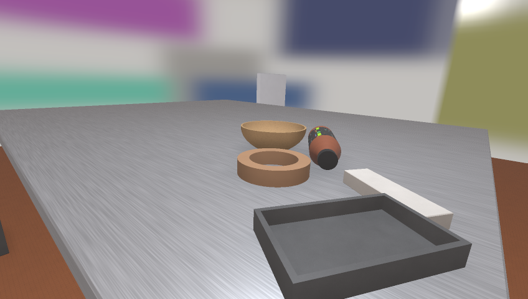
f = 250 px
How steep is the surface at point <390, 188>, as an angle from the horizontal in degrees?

0 degrees

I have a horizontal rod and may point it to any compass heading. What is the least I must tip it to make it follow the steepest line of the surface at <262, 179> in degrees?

90 degrees

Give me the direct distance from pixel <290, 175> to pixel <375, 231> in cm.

13 cm

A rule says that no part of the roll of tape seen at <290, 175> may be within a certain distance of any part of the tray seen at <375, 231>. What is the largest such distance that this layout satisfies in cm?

9 cm

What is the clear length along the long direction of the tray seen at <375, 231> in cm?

14 cm

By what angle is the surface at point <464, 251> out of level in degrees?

90 degrees

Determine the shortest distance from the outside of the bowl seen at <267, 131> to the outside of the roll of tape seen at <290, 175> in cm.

2 cm

